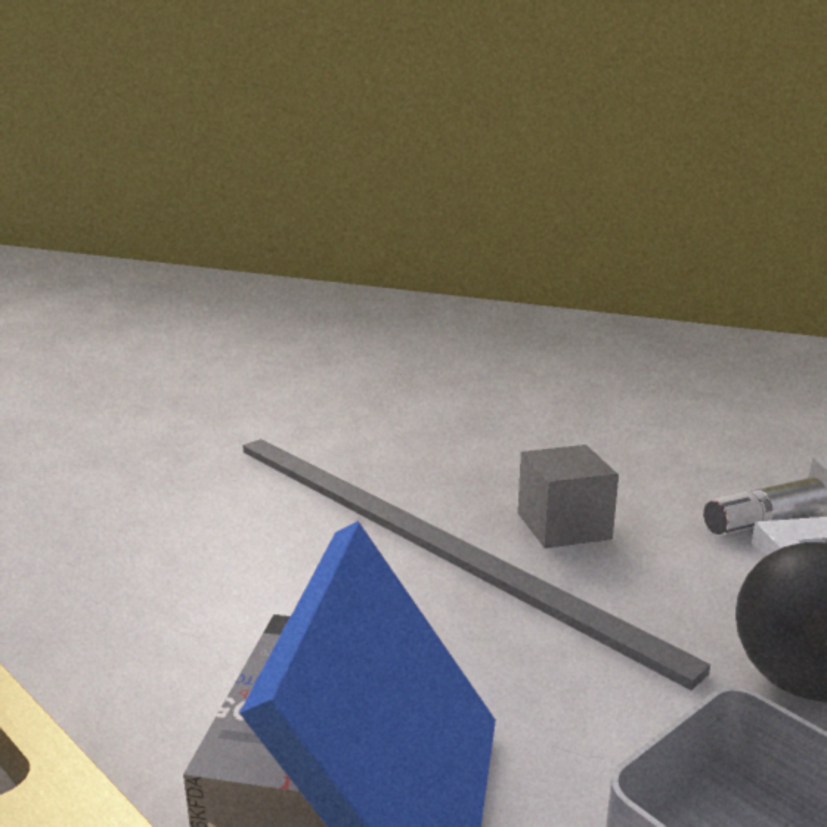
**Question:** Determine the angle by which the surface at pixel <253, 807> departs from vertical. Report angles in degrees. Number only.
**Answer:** 0

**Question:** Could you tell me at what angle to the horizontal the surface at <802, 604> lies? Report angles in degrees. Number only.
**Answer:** 50

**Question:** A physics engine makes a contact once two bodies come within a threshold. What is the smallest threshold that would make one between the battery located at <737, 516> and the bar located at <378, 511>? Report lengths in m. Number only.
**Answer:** 0.10

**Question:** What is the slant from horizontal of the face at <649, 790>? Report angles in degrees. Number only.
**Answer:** 90

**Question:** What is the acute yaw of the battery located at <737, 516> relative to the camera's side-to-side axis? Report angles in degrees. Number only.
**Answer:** 23

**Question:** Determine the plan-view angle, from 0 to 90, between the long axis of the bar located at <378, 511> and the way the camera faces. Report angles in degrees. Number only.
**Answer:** 44

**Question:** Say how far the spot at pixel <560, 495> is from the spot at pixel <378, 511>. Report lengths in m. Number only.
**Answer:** 0.09

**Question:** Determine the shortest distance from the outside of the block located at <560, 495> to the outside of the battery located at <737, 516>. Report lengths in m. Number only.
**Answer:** 0.05

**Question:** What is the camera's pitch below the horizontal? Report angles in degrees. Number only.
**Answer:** 22

